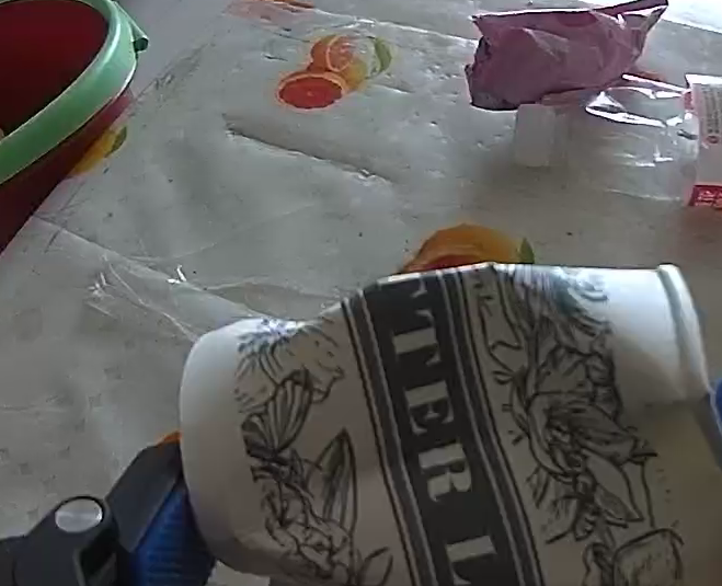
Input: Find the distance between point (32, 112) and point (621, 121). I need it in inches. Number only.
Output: 19
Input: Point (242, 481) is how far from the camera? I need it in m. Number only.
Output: 0.09
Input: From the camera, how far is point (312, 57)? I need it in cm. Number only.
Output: 40
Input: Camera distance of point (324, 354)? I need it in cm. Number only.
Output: 9
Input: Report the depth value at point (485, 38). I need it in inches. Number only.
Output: 12
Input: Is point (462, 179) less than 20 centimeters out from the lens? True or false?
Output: False.
